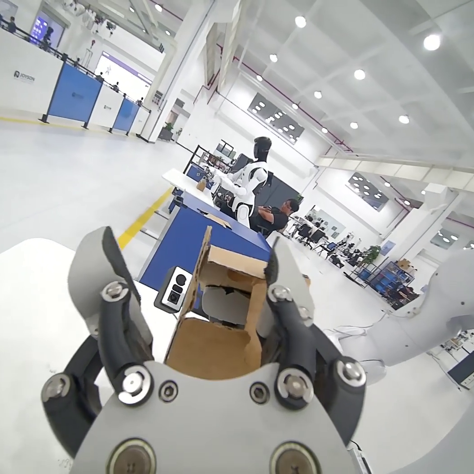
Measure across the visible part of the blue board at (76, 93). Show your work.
Real span ≈ 84.0 cm
Endpoints: (68, 118), (83, 73)
Span in the image = √((83 − 68)² + (118 − 73)²) = 47 px
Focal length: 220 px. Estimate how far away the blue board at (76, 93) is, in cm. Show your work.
Depth = focal length × real span ÷ span in the image = 220 × 84.0 ÷ 47 = 393.2 cm
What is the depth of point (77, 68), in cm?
350.7
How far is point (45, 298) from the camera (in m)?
0.420
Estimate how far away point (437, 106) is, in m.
4.725
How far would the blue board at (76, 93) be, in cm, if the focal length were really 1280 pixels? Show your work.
Depth = focal length × real span ÷ span in the image = 1280 × 84.0 ÷ 47 = 2287.7 cm
